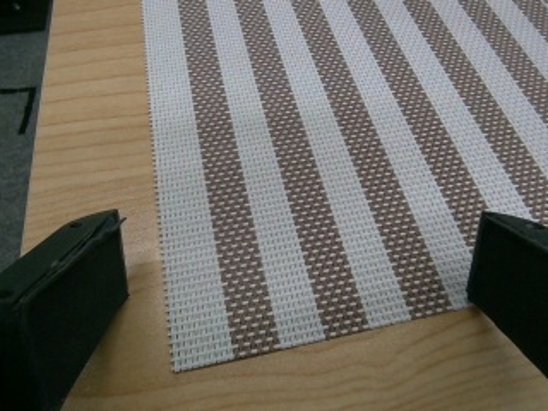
1. Is the spot at pixel (26, 57) further back in the scene than the spot at pixel (346, 89)?
yes
2. How far is the placemat @ (312, 172) from me, looking through this camera (metres)?
0.113 m
3. Need the farther of the spot at pixel (139, 101) and the spot at pixel (526, 223) from the camera.
the spot at pixel (139, 101)
4. Estimate how far from the lens the spot at pixel (36, 225) is. Report lengths in metres.
0.103 m
5. Give the depth of the spot at pixel (131, 127) relative to the camera. Report lengths in metres.
0.119 m
6. Let me know whether the spot at pixel (57, 381) is farther from the camera than 0.08 m.
no
7. How far would I have to move to get from the spot at pixel (57, 381) to the placemat @ (312, 172) in a straight line (metres)?
0.081 m
8. Measure how far the spot at pixel (139, 101) and the spot at pixel (131, 127) are from each other. Report lengths in metres.
0.011 m
